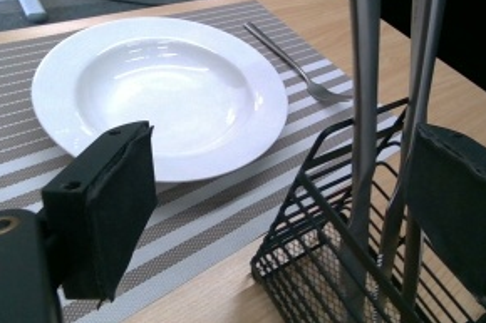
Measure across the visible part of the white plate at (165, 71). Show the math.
Real span ~ 20.5 cm
Opposite edges: (43, 60), (278, 132)
Span in pixels = sqrt((278 - 43)**2 + (132 - 60)**2) = 246 px
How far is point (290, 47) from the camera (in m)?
0.458
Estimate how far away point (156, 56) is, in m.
0.364
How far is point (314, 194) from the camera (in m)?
0.150
